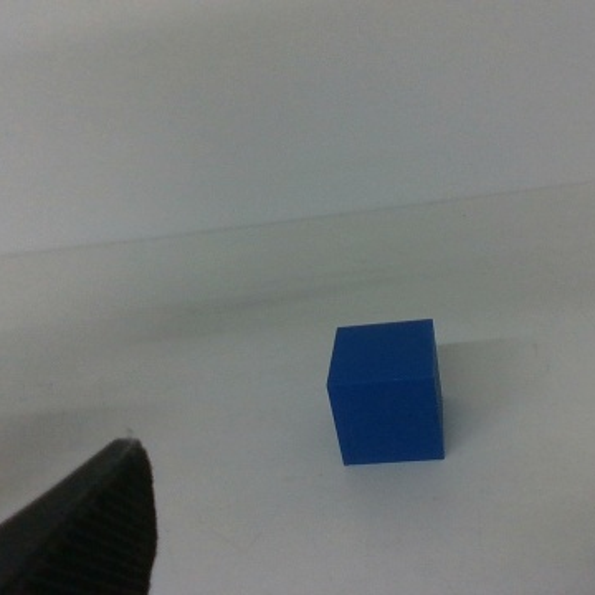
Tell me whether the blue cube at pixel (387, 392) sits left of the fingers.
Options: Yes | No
No

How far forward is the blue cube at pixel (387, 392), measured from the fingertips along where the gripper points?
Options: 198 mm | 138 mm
198 mm

